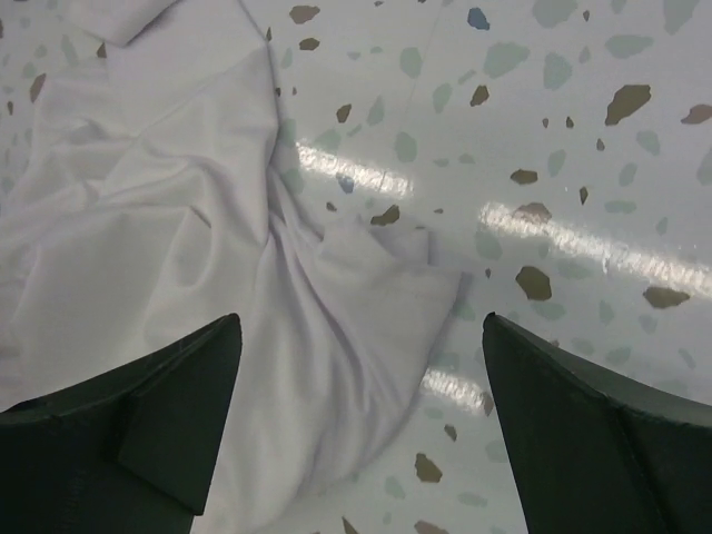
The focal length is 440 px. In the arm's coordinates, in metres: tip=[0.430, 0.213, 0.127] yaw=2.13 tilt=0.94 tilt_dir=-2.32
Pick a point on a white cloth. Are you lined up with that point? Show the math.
White cloth: at (149, 221)
Where the gripper would land if it went straight down: (428, 307)
Gap right in the image ≈ -0.209 m
Gap up in the image ≈ 0.059 m
Image right, in the arm's axes = (cos(yaw), sin(yaw)) = (cos(2.13), sin(2.13)) = (-0.531, 0.848)
Image up, in the arm's axes = (-sin(yaw), cos(yaw)) = (-0.848, -0.531)
Move = gap right × image right + gap up × image up = -0.209 × (-0.531, 0.848) + 0.059 × (-0.848, -0.531) = (0.061, -0.209) m
New position = tip + move = (0.430, 0.213) + (0.061, -0.209) = (0.491, 0.004) m
Distance to move = √(0.061² + (-0.209)²) = 0.218 m
Lined up (within 0.02 m)? 0.218 ≥ 0.02, so no
